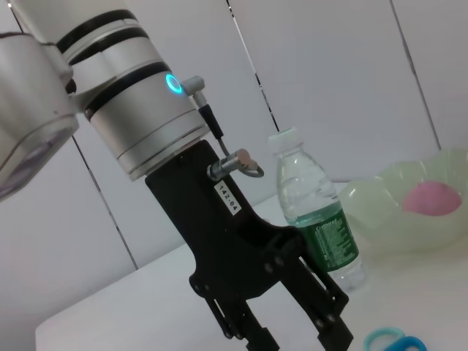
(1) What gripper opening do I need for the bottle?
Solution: Something like 0.057 metres.
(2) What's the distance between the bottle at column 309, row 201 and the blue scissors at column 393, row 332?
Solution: Approximately 0.141 metres.
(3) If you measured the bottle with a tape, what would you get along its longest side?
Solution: I'd put the bottle at 0.174 metres.
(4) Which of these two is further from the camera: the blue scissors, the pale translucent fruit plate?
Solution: Looks like the pale translucent fruit plate.
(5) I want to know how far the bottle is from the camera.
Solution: Depth: 0.445 metres.
